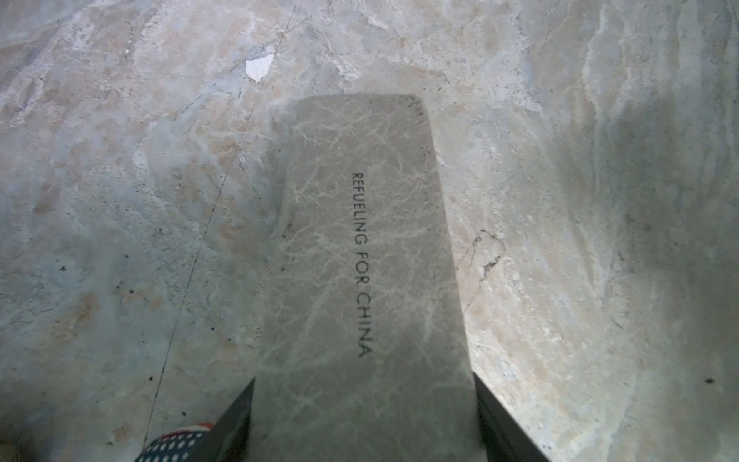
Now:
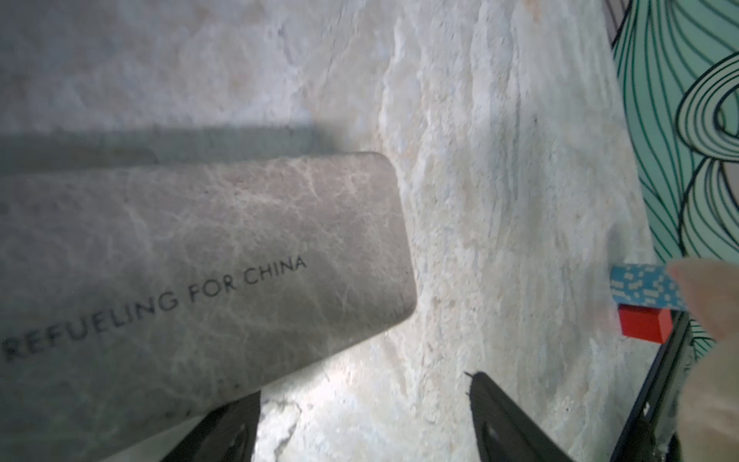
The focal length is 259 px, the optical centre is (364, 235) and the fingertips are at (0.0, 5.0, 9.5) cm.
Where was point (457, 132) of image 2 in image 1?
[659, 85]
